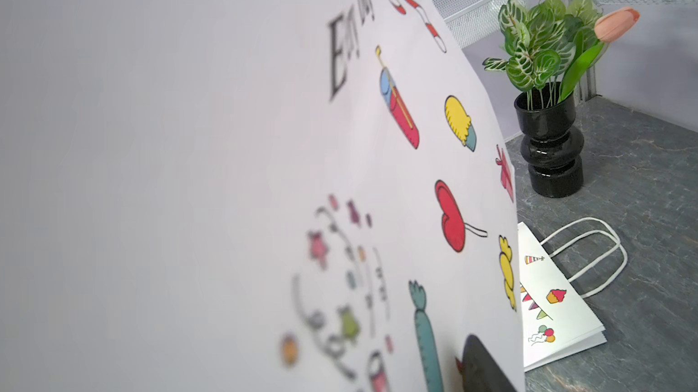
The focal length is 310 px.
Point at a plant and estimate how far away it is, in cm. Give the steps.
Position in the image: (553, 47)
Endpoints: (504, 4), (582, 75)
Apparent span = √((582 - 504)² + (75 - 4)²) = 105 px
Physical span ≈ 15.6 cm
Distance from the camera = focal length × physical span / apparent span = 310 × 15.6 / 105 = 46.1 cm
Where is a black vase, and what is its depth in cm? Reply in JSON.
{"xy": [553, 141], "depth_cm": 52.4}
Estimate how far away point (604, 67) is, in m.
0.73
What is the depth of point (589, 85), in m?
0.77
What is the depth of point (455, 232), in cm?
12.2
